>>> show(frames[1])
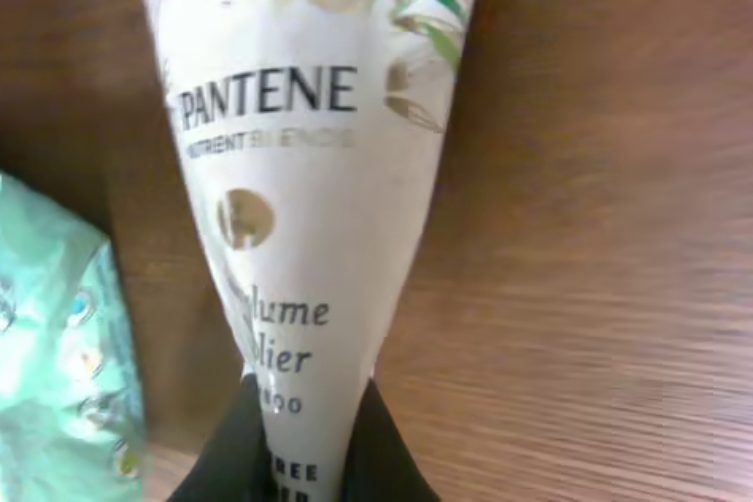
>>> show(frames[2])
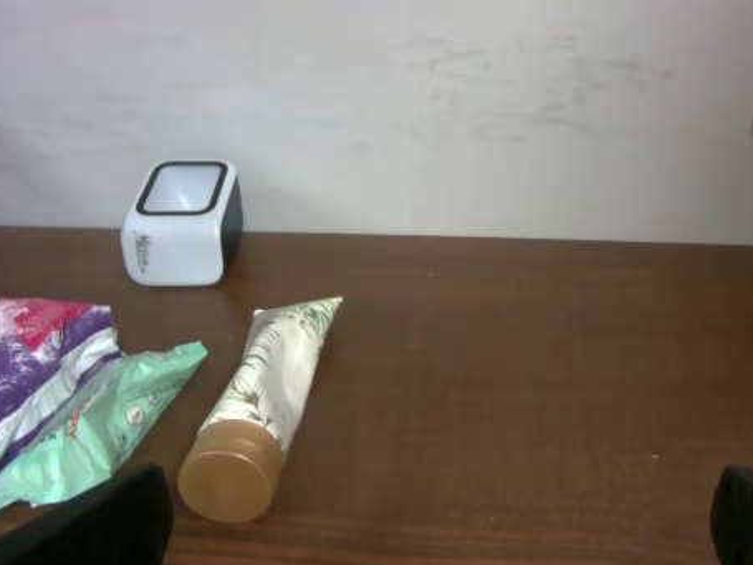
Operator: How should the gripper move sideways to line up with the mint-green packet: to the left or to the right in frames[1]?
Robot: left
